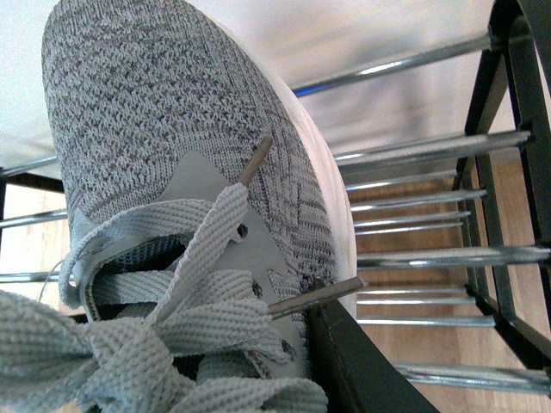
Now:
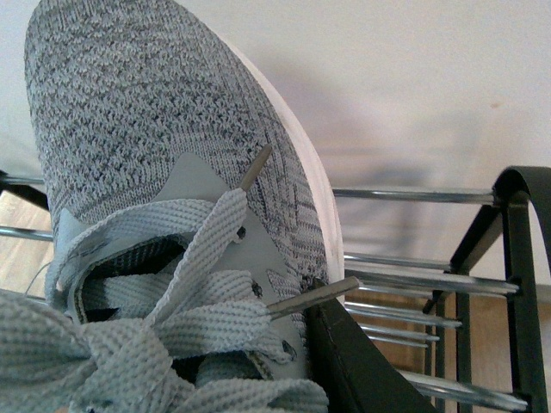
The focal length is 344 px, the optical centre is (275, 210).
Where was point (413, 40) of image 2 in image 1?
out of view
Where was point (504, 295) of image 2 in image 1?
[515, 146]
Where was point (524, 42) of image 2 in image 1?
out of view
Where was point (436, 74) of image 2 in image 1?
out of view
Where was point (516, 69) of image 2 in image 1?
out of view
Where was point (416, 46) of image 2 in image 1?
out of view
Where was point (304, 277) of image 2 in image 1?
on the gripper
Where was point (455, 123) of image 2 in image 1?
out of view
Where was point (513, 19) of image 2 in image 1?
out of view
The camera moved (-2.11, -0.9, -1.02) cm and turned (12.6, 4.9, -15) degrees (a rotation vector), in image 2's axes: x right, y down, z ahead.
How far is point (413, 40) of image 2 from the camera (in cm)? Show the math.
In image 1: out of view, so can't triangulate
Depth ≈ 18.8 cm
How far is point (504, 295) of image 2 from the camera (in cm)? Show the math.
In image 1: (515, 146)
Lens distortion: small
With the camera's turn undone = (515, 146) rotated by (-12.6, -4.9, 15) degrees = (473, 280)
Disparity in x = 473 - 504 = -31 px
Pixels from centre = 473 - 275 = 198 px
Depth = (focal length * move right - pixels from centre * move ahead) / disparity = (344 * (-2.11) - 198 * (-1.02)) / (-31) = (-725.84 - (-201.96)) / (-31) = -523.88 / (-31) = 16.9 cm
